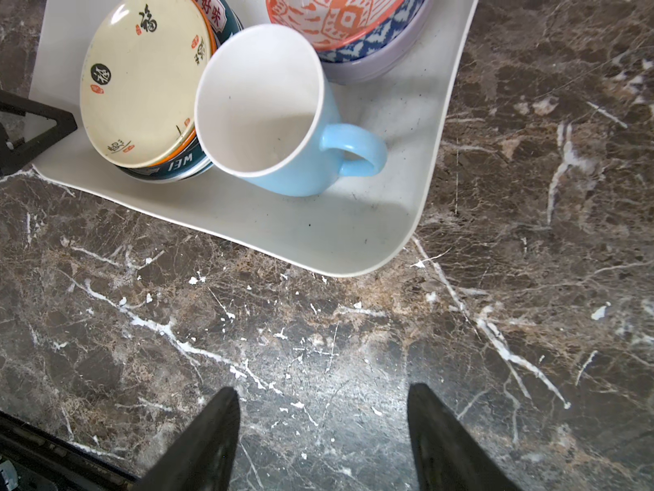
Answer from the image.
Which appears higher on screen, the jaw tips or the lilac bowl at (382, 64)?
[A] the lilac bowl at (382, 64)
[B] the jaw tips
A

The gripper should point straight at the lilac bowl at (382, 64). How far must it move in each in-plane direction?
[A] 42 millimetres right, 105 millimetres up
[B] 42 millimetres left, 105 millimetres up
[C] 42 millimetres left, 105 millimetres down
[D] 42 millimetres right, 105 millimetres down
A

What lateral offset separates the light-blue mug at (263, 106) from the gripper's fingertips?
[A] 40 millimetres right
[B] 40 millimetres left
B

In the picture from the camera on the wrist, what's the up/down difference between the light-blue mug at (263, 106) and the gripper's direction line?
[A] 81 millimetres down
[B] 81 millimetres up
B

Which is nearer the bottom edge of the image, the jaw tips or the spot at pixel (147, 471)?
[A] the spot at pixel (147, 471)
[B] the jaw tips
A

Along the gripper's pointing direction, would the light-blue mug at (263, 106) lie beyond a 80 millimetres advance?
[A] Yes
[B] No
A

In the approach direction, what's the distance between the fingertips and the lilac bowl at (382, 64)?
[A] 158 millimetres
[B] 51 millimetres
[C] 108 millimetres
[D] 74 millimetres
A

